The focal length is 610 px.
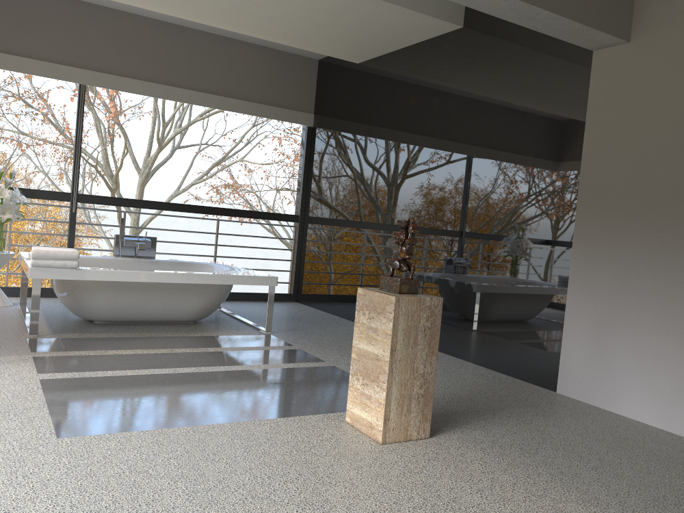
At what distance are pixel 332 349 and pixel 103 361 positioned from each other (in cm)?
178

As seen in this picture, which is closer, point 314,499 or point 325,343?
point 314,499

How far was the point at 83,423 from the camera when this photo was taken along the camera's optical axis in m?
2.76

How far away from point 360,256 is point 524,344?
2338 millimetres

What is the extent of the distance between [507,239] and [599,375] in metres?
1.22

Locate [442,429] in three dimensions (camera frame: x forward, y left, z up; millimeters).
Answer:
(3146, -519, -893)

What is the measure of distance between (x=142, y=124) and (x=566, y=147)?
5.92m

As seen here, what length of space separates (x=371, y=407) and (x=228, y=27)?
4.26 meters

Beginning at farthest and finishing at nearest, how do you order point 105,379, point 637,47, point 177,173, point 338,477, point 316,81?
point 177,173 > point 316,81 > point 637,47 > point 105,379 > point 338,477

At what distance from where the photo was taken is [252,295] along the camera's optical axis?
728 centimetres

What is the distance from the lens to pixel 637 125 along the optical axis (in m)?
3.74

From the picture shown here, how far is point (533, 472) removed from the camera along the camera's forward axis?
266cm

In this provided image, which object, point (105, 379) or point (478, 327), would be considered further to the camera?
point (478, 327)

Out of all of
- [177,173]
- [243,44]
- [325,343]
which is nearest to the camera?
[325,343]

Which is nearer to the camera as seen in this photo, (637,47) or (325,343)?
(637,47)

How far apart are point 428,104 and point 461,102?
0.45 metres

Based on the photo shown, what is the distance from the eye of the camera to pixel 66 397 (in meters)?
3.10

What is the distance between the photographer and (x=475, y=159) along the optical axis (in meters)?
4.95

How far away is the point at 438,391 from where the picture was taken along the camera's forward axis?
3889mm

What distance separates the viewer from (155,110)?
19.3 metres

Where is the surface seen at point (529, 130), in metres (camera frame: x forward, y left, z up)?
(4.47, -1.39, 0.93)

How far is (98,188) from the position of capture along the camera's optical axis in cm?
780

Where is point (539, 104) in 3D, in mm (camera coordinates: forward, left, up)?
(4407, -1437, 1108)
